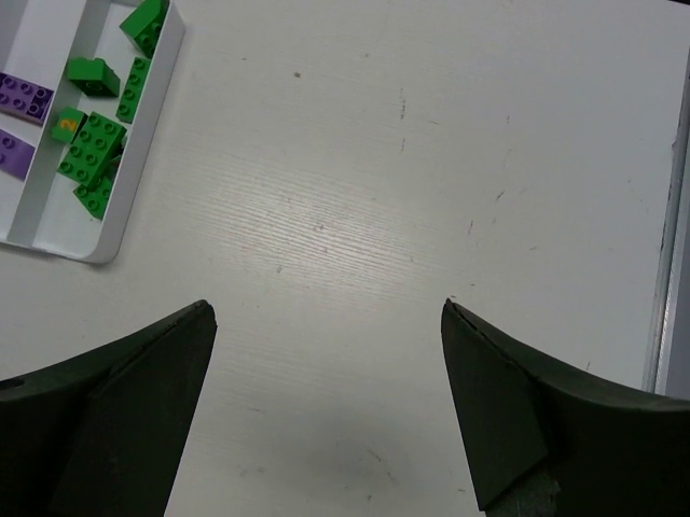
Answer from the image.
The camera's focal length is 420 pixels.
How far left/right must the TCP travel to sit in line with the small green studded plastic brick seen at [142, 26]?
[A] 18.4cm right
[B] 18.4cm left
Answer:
[B]
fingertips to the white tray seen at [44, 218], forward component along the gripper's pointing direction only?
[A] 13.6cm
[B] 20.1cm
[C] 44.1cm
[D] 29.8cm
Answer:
[B]
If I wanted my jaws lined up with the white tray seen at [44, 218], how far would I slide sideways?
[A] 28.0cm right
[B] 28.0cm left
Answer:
[B]
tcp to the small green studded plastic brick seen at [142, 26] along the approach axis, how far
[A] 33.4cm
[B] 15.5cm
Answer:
[A]
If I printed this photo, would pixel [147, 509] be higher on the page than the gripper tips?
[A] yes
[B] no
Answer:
[B]
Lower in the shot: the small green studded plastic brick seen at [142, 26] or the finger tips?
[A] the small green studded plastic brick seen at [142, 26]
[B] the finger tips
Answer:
[B]
